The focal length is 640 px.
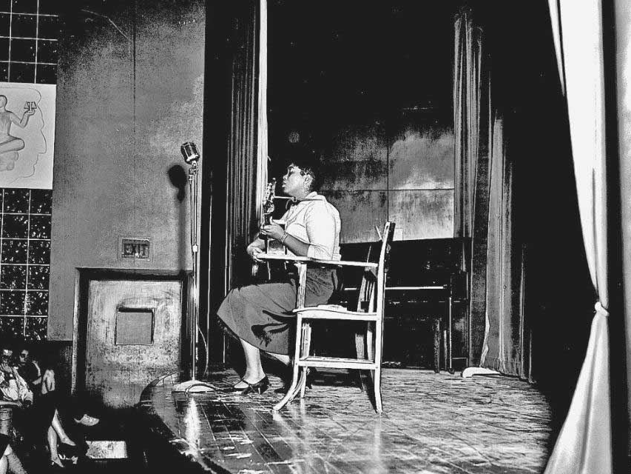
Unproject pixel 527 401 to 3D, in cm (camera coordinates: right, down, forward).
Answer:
(120, 93, 363)

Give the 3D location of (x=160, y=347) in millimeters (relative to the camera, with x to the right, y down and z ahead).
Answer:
(-1530, 1089, 6294)

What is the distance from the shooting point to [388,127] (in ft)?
22.3

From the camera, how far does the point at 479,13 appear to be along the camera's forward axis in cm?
557

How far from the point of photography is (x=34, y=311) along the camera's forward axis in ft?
20.4

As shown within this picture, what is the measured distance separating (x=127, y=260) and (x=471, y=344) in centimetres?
340

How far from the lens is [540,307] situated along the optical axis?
4.44 m

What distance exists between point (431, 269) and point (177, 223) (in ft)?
8.64

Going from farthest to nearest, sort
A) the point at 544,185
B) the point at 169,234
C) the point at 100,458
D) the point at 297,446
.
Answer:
the point at 169,234 → the point at 100,458 → the point at 544,185 → the point at 297,446

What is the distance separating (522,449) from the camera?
2384 millimetres

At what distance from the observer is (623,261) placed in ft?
5.69

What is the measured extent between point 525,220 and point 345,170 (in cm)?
245

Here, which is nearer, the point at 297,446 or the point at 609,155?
the point at 609,155

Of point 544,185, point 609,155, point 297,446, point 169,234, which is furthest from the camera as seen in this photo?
point 169,234

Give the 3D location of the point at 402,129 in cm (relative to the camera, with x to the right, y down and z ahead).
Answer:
(91, -113, 674)

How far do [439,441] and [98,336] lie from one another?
4584 mm

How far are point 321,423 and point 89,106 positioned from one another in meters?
4.81

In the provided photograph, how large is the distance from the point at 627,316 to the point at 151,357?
17.3ft

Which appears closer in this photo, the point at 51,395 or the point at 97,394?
the point at 51,395

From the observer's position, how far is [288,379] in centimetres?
433

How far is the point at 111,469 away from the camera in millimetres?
5021

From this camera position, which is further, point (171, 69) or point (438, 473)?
point (171, 69)

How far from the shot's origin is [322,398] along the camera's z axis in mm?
3613
